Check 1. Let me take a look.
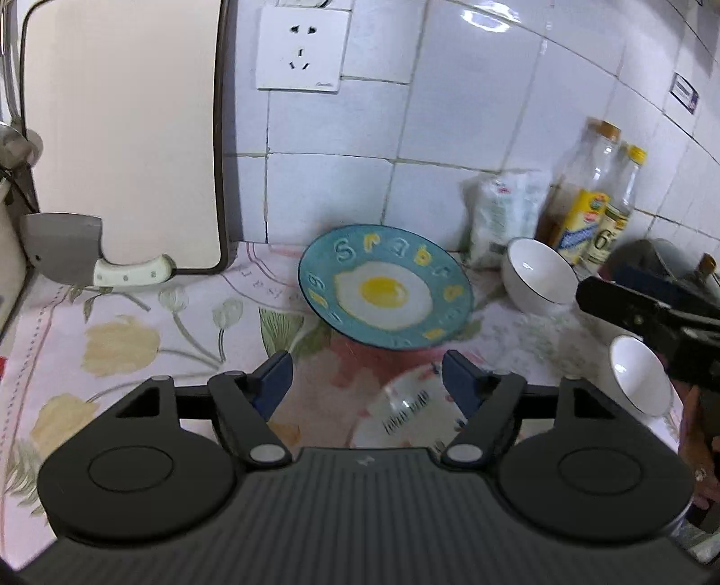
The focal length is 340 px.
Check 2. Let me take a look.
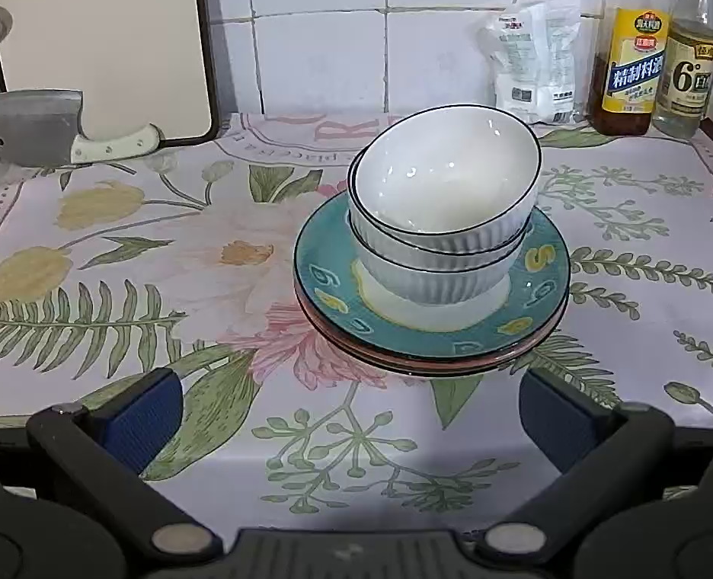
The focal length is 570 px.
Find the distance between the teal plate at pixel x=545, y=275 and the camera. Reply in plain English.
Somewhere near 39.9 cm.
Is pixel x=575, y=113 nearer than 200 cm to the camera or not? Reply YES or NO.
YES
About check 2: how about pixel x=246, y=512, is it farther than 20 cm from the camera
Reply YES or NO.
YES
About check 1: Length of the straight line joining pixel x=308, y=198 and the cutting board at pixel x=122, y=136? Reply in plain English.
~24.0 cm
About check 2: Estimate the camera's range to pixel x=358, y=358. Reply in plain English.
About 38.1 cm from the camera.
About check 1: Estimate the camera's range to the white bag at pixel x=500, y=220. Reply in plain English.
I'd say 41.9 cm.
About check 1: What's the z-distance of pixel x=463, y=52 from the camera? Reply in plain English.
It's about 29.4 cm away.
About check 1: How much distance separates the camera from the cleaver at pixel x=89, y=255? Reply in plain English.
Looks like 31.3 cm.
